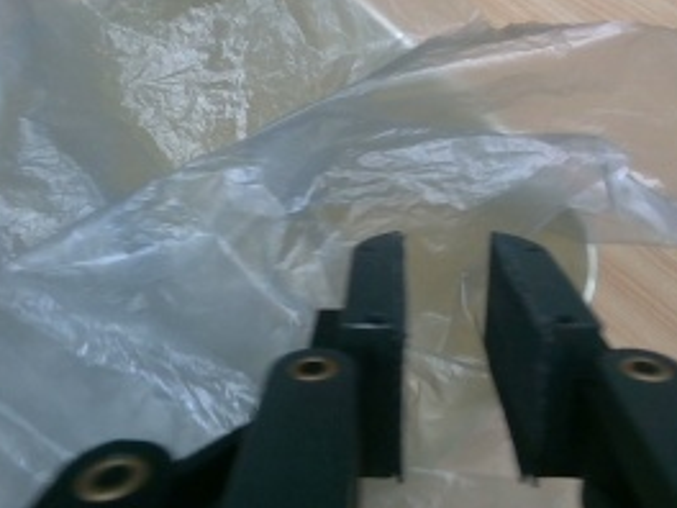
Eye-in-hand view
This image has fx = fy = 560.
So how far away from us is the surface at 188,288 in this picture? Roughly 237 millimetres from the viewpoint.
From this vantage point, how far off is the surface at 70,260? Approximately 245 millimetres.
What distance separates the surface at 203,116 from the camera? Roughly 301 millimetres from the viewpoint.
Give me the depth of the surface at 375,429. Roughly 78 millimetres.
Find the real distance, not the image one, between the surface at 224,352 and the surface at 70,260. 78 millimetres
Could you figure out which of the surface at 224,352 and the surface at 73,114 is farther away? The surface at 73,114 lies farther out.
